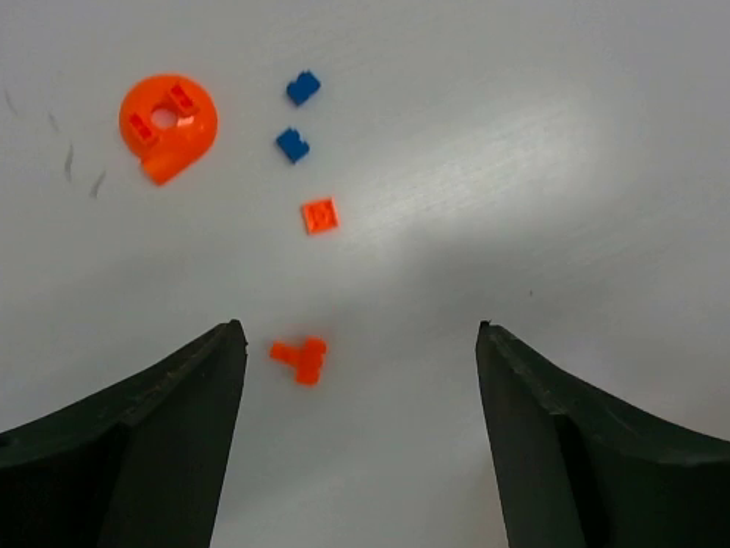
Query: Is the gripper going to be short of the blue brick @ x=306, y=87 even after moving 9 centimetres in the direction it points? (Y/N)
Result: Y
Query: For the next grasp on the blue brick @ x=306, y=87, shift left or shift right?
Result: left
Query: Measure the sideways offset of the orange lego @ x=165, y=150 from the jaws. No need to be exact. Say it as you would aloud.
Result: left: ten centimetres
